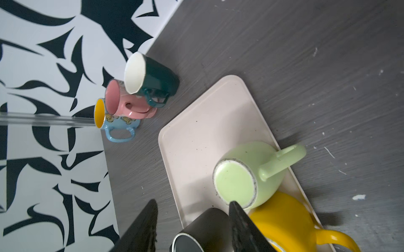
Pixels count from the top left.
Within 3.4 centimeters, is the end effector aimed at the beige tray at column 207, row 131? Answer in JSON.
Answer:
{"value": false}
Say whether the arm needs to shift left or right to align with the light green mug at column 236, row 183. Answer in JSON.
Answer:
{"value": "right"}
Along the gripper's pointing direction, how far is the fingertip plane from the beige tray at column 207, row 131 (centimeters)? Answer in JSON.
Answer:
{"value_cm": 21.7}
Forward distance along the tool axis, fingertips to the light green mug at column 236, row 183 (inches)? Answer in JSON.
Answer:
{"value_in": 2.4}
